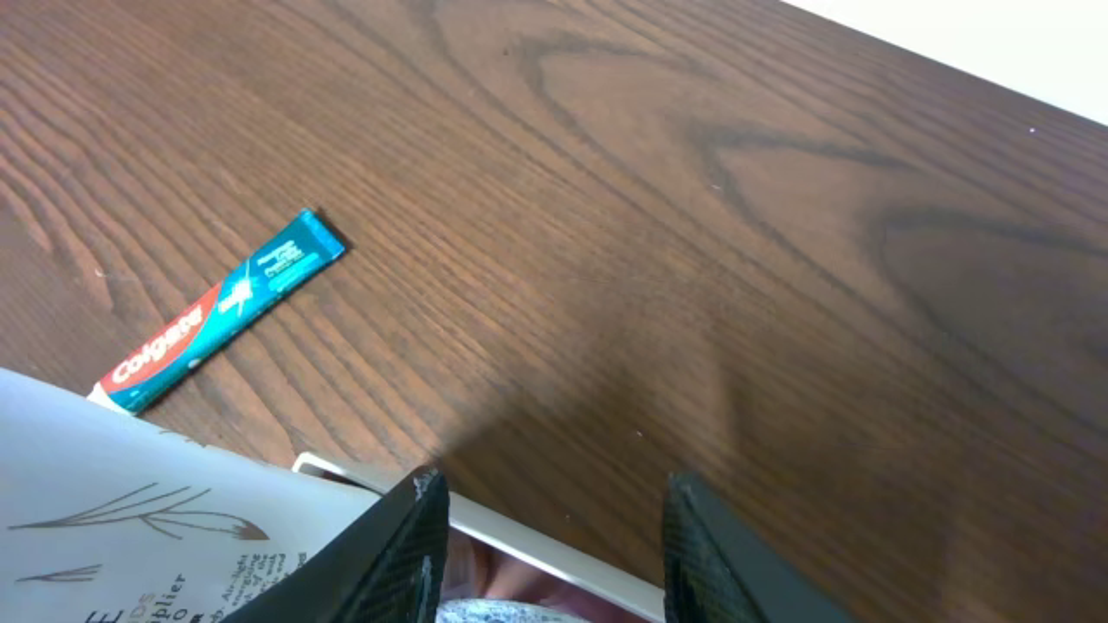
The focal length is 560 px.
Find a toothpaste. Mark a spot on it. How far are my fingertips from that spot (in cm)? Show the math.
Where the fingertips would meet: at (547, 514), depth ≈ 9.5 cm
Toothpaste: at (305, 248), depth ≈ 28.0 cm
Ahead = object depth - fingertip depth = 28.0 - 9.5 = 18.5 cm
Right of the fingertips ≈ -12.2 cm
Down from the fingertips ≈ -6.5 cm
Total distance = sqrt(ahead^2 + right^2 + down^2) = sqrt(18.5^2 + (-12.2)^2 + (-6.5)^2) = 23.1 cm
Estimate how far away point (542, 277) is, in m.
0.269
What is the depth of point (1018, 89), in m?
0.268
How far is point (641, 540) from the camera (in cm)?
22.5
